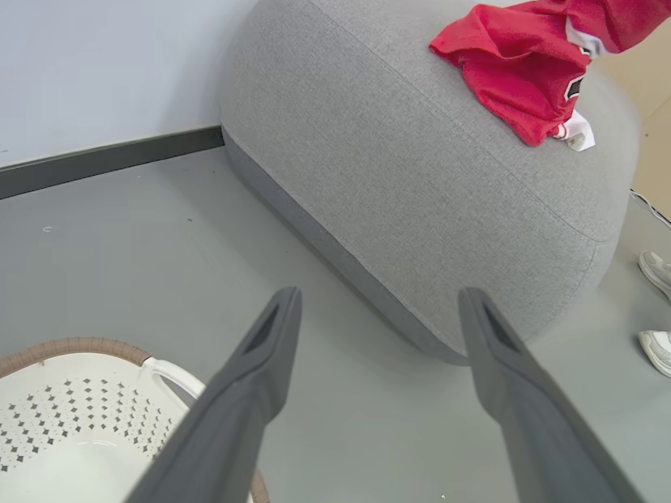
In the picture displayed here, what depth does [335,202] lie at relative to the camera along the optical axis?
51.1 cm

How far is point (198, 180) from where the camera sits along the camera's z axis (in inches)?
26.50

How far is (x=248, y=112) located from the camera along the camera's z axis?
55.2 centimetres

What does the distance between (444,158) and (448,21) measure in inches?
9.36

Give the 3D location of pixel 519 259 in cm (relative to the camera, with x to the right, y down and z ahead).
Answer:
(19.1, 0.9, 39.7)

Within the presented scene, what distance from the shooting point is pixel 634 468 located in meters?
0.626

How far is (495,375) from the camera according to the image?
75 millimetres

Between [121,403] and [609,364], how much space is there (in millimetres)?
876

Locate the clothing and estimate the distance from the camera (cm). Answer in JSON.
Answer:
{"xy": [519, 68], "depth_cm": 38.7}

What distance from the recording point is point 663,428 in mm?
717

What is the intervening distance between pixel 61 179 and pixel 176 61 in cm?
21.6

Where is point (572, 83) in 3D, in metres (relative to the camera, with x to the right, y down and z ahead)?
(0.241, -0.172, 0.376)

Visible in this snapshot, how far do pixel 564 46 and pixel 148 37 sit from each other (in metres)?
0.467

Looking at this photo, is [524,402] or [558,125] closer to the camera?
[524,402]

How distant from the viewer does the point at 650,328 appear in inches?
36.89

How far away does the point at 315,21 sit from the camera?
1.491ft

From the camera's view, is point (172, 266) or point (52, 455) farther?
point (172, 266)

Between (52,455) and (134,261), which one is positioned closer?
(52,455)
